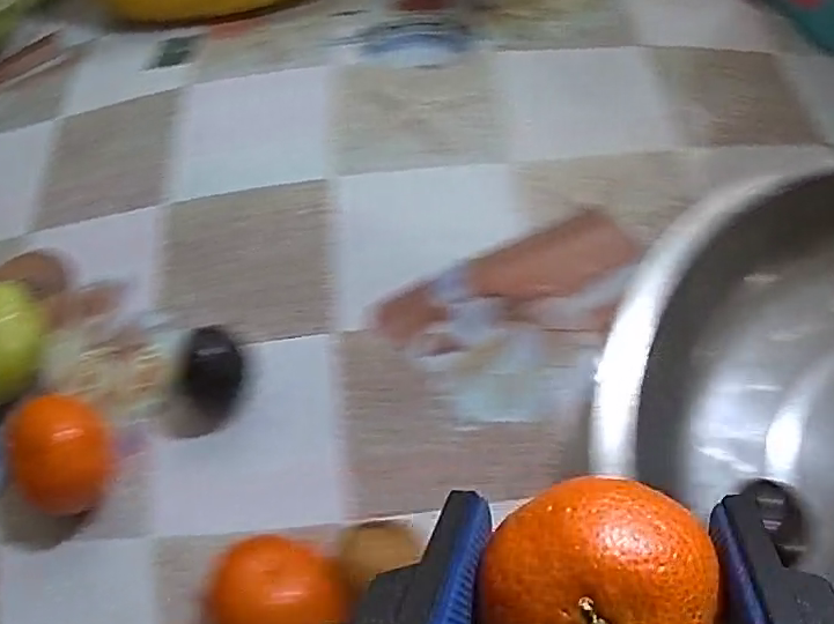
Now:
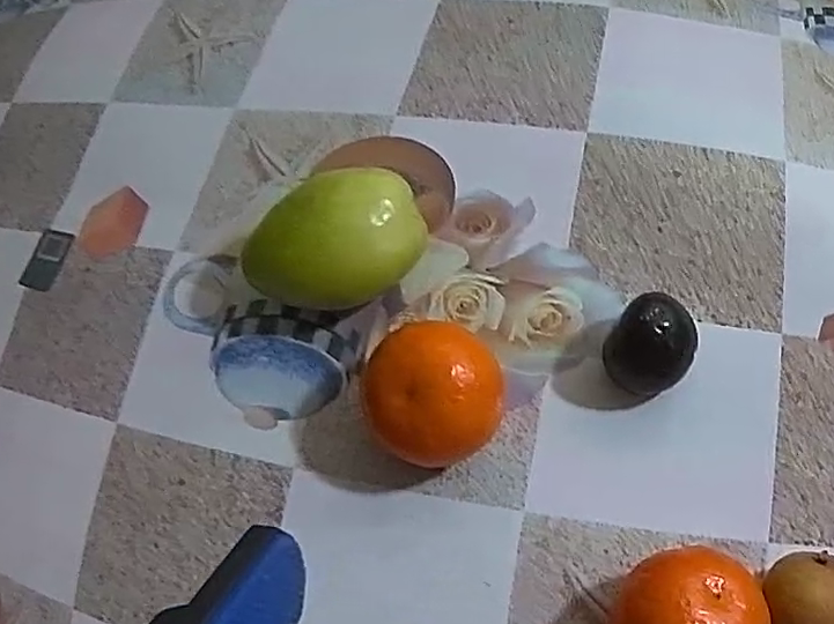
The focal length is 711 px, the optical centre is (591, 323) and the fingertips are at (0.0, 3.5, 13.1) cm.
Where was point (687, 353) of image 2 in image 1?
[249, 371]
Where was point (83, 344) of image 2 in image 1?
out of view
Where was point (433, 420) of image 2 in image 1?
[49, 476]
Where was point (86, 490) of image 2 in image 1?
out of view
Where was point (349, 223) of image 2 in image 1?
out of view
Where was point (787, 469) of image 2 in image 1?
[351, 452]
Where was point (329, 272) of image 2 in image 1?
out of view
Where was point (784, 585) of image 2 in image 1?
[355, 555]
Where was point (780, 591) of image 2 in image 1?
[351, 561]
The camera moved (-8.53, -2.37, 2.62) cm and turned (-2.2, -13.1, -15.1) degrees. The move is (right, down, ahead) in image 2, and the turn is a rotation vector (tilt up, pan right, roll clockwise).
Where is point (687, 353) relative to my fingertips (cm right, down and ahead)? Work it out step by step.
Match in image 1: (249, 371)
Lens distortion: too large to triangulate
Depth ≈ 18.7 cm
Right of the camera = (x − centre x) × depth / focal length = (687 − 591) × 18.7 / 711 = 2.5 cm
Down from the camera = (y − centre y) × depth / focal length = (353 − 323) × 18.7 / 711 = 0.8 cm
Offset = (right, down, depth) − fingertips = (2.5, 0.8, 18.7) − (0.0, 3.5, 13.1) = (2.5, -2.7, 5.6) cm
Between the fingers? no
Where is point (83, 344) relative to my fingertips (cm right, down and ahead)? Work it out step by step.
Match in image 1: out of view, so can't triangulate
Depth ≈ 19.9 cm
Right of the camera ≈ -17.4 cm
Down from the camera ≈ 0.7 cm
Offset = (right, down, depth) − fingertips = (-17.4, 0.7, 19.9) − (0.0, 3.5, 13.1) = (-17.4, -2.8, 6.8) cm
Between the fingers? no
